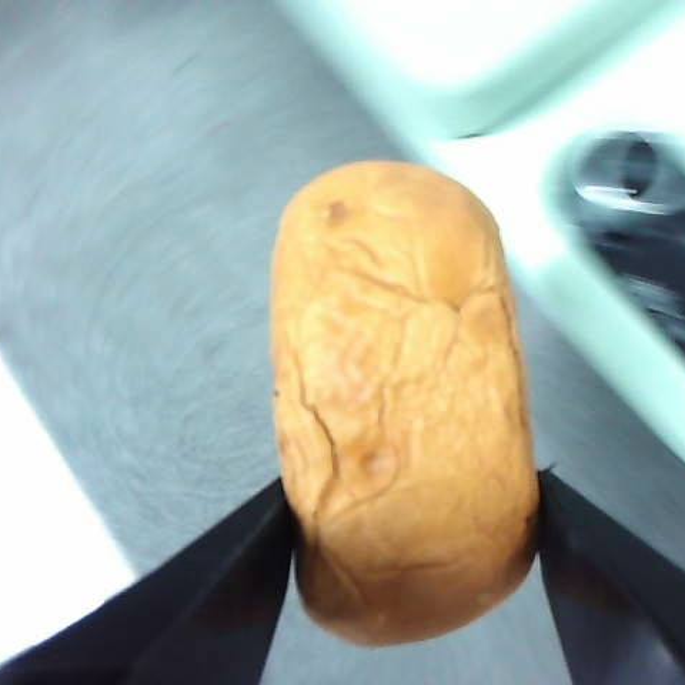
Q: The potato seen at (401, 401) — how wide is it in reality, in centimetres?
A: Around 4.1 centimetres.
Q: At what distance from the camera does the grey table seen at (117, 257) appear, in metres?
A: Around 0.316 metres.
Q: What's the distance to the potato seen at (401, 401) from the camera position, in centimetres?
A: Around 9.9 centimetres.
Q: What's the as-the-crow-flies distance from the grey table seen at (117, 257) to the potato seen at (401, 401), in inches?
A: Around 10.4 inches.
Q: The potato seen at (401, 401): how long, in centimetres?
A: Around 8.0 centimetres.
